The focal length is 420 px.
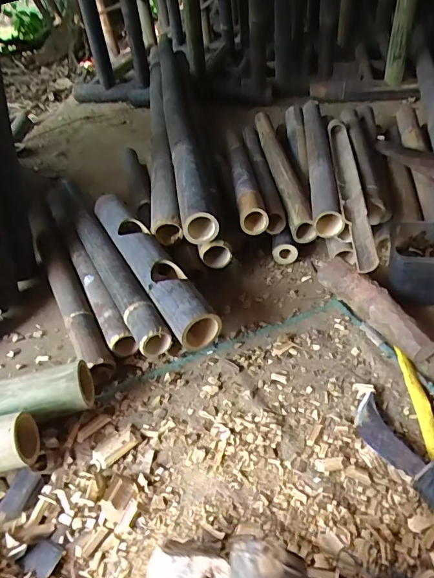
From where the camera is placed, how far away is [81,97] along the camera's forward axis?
1.842 metres

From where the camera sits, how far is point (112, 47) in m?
2.108

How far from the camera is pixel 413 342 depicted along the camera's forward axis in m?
0.664

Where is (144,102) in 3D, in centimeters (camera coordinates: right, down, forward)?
(-30.7, -79.8, 177.1)

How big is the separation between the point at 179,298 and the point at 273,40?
1.424 meters

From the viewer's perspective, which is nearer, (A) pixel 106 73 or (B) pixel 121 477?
(B) pixel 121 477

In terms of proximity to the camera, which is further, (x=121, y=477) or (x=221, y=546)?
(x=121, y=477)

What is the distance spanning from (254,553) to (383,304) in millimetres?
470

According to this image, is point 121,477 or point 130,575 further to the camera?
point 121,477

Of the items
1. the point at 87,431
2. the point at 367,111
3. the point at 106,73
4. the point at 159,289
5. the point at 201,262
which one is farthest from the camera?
the point at 106,73

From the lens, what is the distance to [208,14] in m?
2.079

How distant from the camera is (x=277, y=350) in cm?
73.1

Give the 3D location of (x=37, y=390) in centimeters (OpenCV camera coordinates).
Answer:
(-26.2, 14.8, 60.6)

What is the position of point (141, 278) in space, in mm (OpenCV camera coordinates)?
(-141, -20, 769)

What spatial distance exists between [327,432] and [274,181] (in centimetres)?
61.3

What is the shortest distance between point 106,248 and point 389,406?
59.4cm

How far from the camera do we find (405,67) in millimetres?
1566

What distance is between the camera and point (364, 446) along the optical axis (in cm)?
59.0

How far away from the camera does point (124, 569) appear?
50.4cm

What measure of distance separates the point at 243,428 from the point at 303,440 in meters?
0.088

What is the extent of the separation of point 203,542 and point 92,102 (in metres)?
1.800

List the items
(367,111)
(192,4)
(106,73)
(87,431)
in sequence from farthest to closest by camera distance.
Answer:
(106,73)
(192,4)
(367,111)
(87,431)

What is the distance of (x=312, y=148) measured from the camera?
1030 mm
